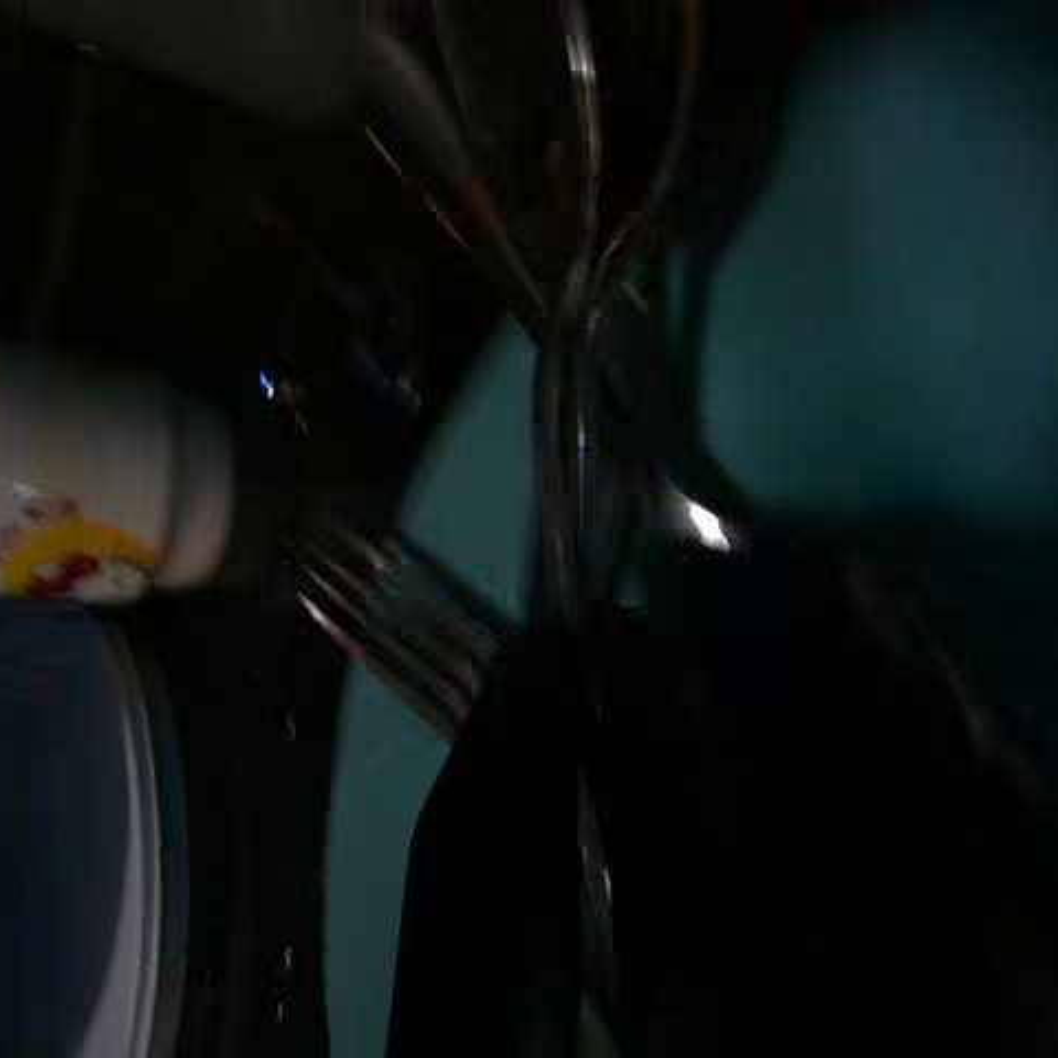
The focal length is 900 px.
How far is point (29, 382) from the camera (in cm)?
27.5
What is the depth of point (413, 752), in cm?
16.9
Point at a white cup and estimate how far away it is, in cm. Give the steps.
Pixel: (82, 483)
Endpoints: (72, 599), (98, 367)
Span in the image = sqrt((98 - 72)^2 + (599 - 367)^2) = 233 px
True span ≈ 7.7 cm
Distance from the camera = focal length * true span / span in the image = 900 * 7.7 / 233 = 29.7 cm
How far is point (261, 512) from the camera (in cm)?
29.9
